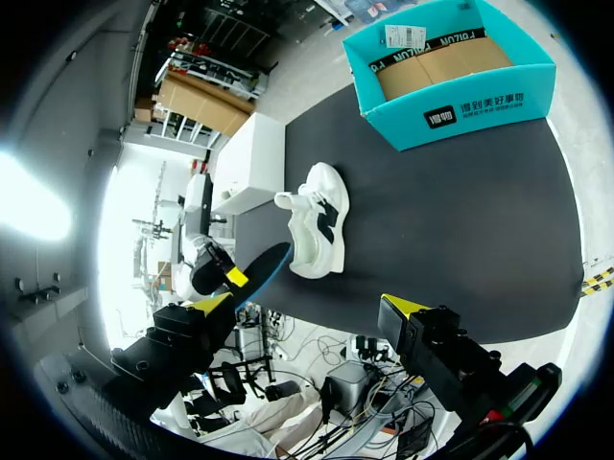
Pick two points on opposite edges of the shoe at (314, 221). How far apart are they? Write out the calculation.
Physical span: about 14.4 cm
Edge pixels: (288, 227), (347, 214)
Span in the image = sqrt((347 - 288)^2 + (227 - 214)^2) = 60 px
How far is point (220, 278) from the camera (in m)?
0.409
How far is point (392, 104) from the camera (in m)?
0.257
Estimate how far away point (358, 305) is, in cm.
43.6
